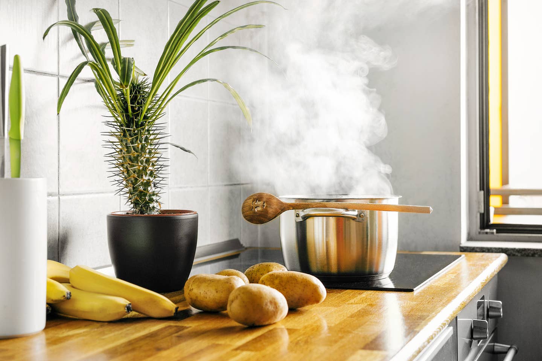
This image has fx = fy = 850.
How wide should I open the fingers to get around the potato at (x=296, y=287) in cm? Number only.
5
Actual length of the wooden spoon, please. In cm, please. Number only.
32
which one is more distant the wooden spoon or the banana bunch
wooden spoon
Need depth of the potato at (x=296, y=287) from the camera. In cm, please. Number only.
119
How broad is the black ceramic planter in cm? Number only.
14
